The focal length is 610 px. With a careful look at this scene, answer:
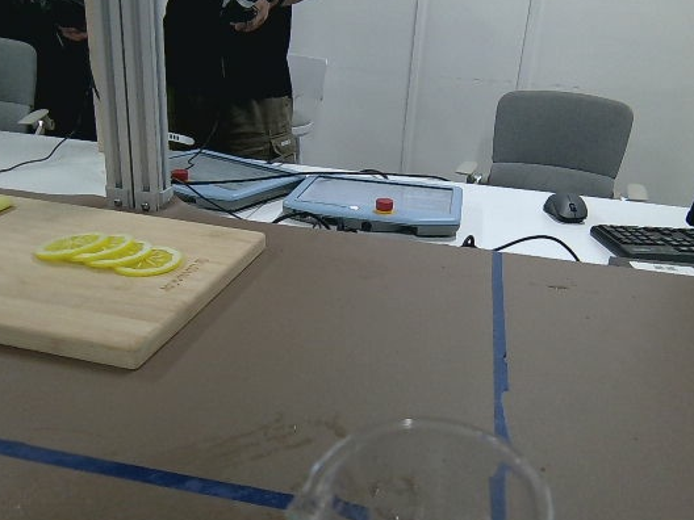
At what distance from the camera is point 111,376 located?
15.57 inches

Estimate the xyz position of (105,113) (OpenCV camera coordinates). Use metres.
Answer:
(-0.252, -0.153, 0.646)

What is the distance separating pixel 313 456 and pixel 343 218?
666mm

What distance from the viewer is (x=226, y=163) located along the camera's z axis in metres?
1.202

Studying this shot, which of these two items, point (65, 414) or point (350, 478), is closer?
point (350, 478)

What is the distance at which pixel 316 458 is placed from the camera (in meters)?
0.334

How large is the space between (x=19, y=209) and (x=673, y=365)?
0.616 metres

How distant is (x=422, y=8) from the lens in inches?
91.17

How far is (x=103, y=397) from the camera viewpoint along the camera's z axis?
37.5 cm

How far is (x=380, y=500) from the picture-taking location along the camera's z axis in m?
0.298

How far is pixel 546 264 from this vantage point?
24.50 inches

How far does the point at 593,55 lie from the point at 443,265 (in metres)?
2.030

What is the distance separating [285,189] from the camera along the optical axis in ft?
3.658

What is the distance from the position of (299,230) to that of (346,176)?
53.2 centimetres

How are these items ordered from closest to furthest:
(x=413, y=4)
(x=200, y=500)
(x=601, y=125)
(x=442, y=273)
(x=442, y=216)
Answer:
(x=200, y=500), (x=442, y=273), (x=442, y=216), (x=601, y=125), (x=413, y=4)

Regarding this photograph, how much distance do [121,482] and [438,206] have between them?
0.800 m

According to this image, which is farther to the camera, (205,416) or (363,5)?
(363,5)

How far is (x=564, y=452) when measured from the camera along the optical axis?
349 mm

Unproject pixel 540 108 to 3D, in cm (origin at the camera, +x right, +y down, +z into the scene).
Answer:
(64.3, -50.4, 199.8)

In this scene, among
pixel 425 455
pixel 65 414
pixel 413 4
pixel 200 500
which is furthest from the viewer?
pixel 413 4

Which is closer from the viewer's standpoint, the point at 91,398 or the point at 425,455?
the point at 425,455

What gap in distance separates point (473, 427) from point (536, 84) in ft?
7.337

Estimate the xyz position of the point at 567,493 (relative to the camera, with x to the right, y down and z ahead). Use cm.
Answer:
(11.7, 12.4, 31.8)
